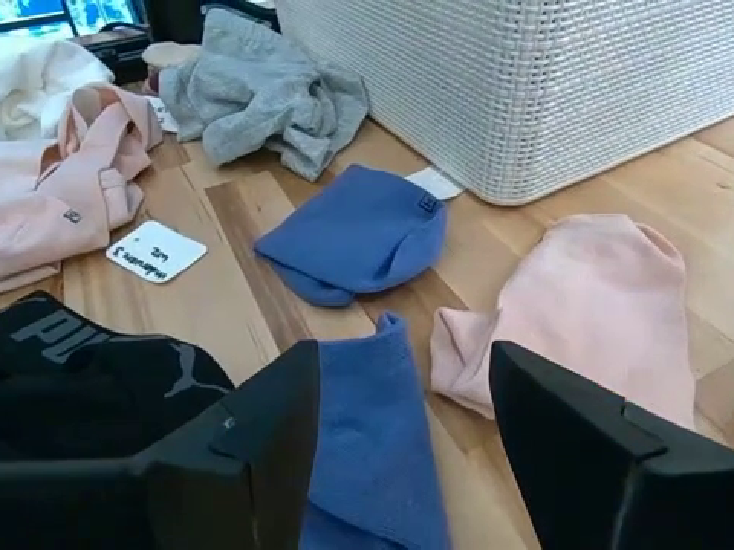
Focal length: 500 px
Does the extended centerline of the gripper come within 1.3 inches of the blue sock at [375, 420]? Write 1 for yes and 0 for no.
0
How far back from the lens is the blue sock at [375, 420]? Report lengths in inches. Round it. Spell it out.
seven inches
